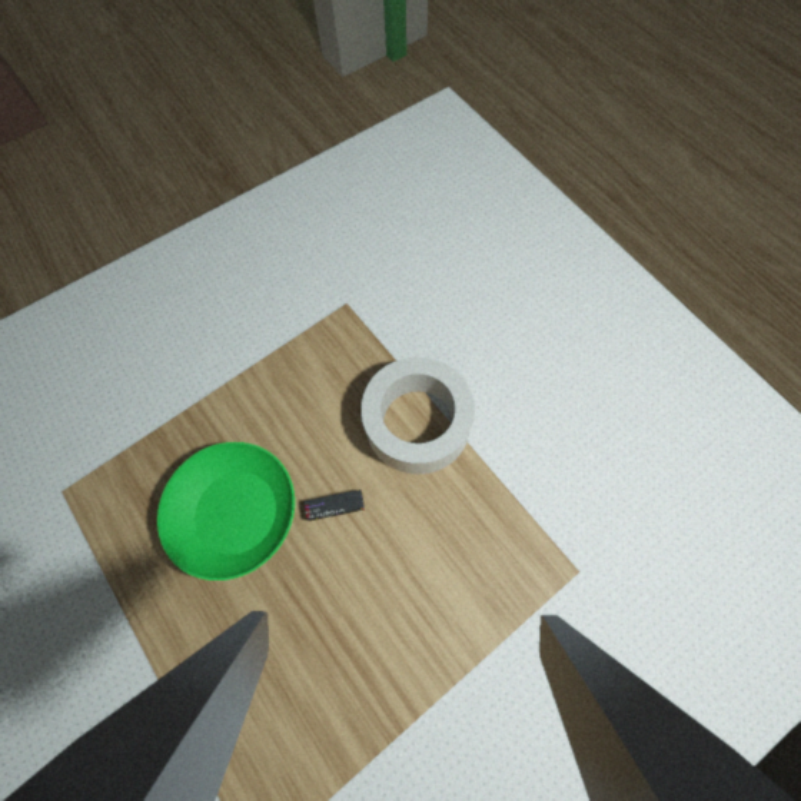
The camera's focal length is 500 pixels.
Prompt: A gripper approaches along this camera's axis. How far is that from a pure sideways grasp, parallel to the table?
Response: 68°

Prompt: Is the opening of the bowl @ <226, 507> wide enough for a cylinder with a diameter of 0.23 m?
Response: no

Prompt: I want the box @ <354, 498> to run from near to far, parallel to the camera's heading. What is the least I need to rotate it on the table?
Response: 83°

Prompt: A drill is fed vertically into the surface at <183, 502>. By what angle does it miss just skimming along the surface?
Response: 46°

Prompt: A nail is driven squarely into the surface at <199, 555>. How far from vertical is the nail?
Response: 44°

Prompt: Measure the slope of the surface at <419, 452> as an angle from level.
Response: 0°

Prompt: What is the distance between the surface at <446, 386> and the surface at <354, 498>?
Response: 0.15 m

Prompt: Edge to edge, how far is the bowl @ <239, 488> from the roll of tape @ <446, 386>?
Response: 0.09 m

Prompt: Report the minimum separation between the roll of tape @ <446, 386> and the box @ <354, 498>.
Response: 0.04 m

